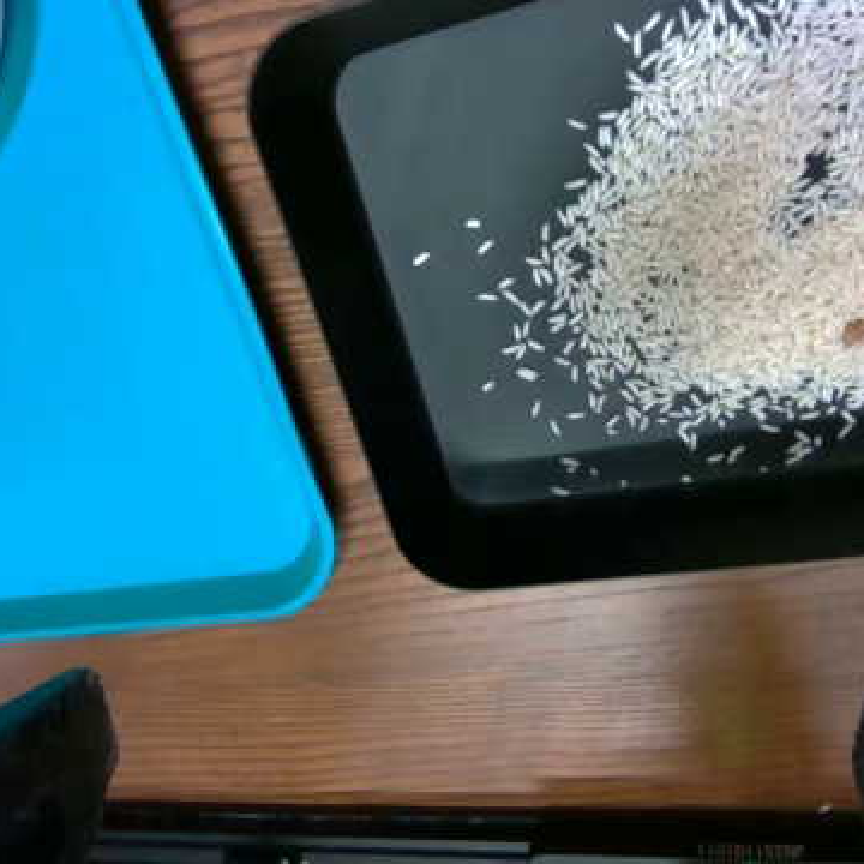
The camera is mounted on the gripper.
Right or left: which way to slide the gripper toward the black tray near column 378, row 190?
Answer:
I'm going with left.
What is the remaining forward travel for the fingers to reach the black tray?
Answer:
Something like 0.193 m.
